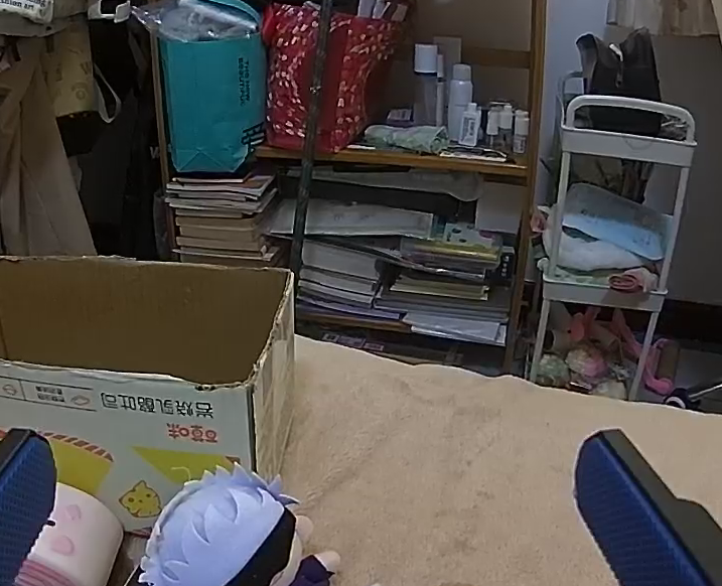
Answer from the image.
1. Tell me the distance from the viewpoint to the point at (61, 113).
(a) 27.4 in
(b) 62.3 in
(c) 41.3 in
(c)
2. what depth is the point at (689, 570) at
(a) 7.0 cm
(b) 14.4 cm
(a)
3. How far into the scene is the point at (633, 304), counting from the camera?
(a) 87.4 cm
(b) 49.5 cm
(a)
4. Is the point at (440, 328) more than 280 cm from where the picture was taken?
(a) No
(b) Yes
(a)
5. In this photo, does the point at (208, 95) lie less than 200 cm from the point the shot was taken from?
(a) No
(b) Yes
(b)
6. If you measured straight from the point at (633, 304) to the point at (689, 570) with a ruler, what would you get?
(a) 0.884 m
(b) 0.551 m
(a)
